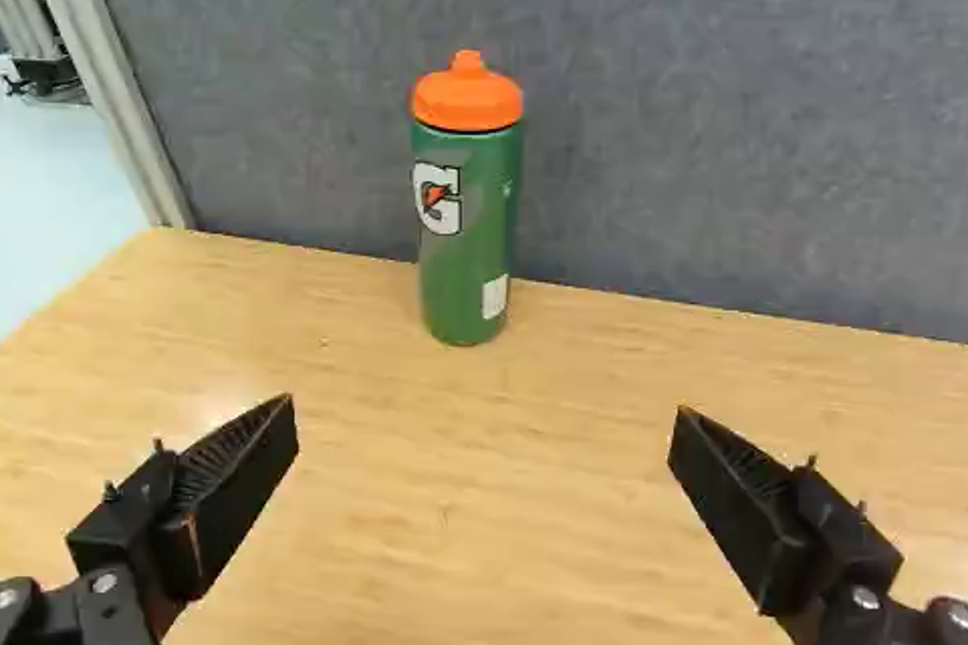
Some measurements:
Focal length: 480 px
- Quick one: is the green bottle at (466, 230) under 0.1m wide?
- yes
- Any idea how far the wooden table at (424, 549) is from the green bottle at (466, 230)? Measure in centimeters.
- 20.2cm
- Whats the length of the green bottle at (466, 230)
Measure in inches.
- 8.5in
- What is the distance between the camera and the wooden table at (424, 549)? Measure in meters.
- 0.284m
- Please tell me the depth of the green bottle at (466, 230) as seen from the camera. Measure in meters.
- 0.328m
